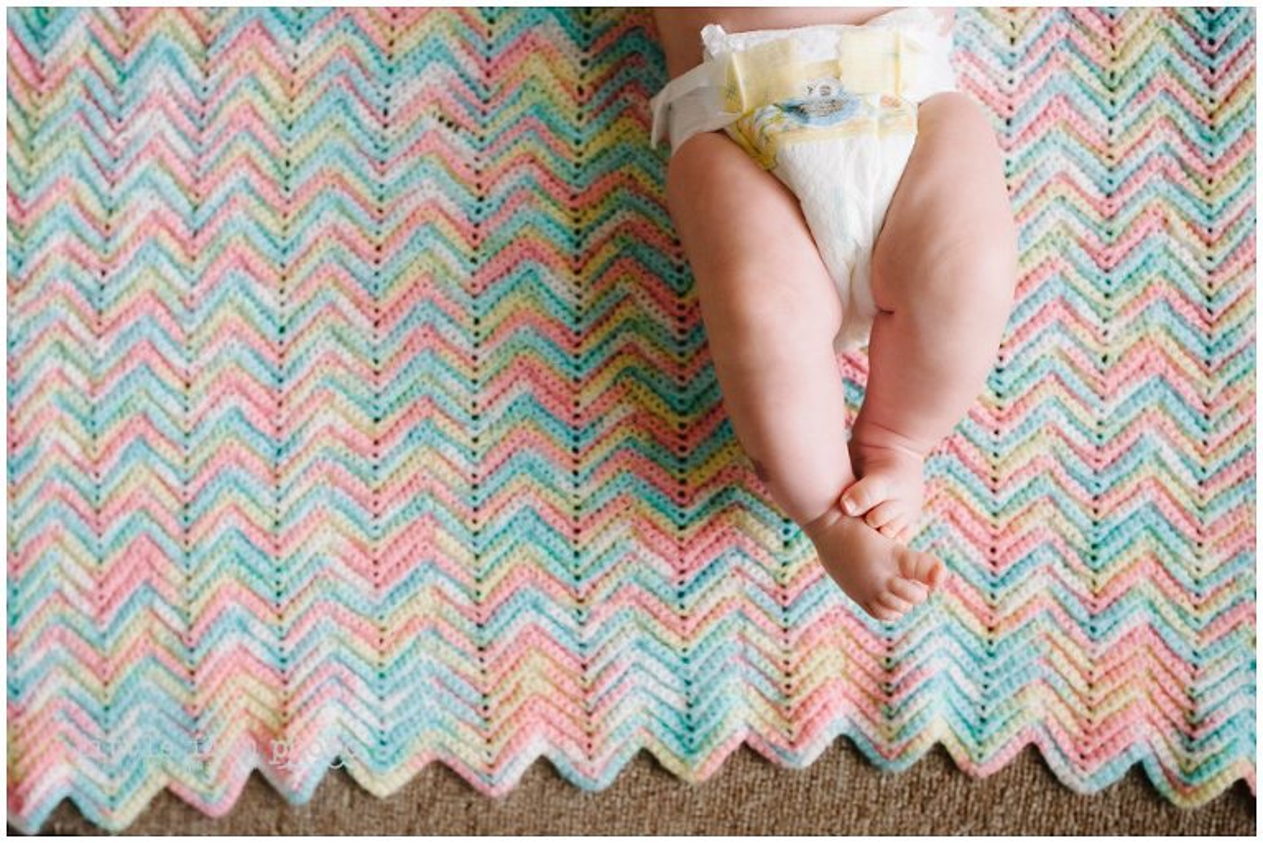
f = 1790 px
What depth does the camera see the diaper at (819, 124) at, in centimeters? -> approximately 95.2 centimeters
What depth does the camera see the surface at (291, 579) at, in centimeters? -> approximately 104.9 centimeters
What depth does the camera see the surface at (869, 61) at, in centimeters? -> approximately 96.0 centimeters
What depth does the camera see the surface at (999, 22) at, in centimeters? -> approximately 105.6 centimeters
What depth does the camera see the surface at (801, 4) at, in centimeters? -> approximately 96.9 centimeters
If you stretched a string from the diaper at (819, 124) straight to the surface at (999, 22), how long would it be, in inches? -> approximately 6.9 inches
